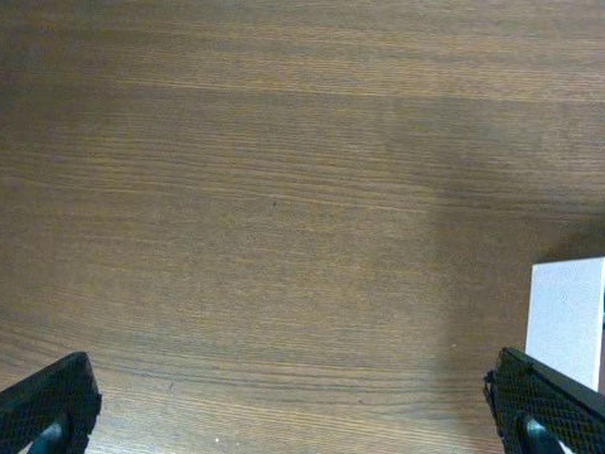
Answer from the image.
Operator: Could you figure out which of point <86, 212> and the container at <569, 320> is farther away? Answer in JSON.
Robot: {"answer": "point <86, 212>"}
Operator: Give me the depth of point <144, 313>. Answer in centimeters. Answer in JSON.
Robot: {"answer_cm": 36.3}
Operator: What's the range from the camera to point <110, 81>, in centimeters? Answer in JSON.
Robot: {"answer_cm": 40.1}
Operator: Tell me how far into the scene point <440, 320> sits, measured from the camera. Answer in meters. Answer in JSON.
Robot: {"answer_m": 0.339}
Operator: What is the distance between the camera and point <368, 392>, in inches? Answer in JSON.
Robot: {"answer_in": 13.2}
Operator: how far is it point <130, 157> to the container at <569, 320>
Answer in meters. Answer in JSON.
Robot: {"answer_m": 0.383}
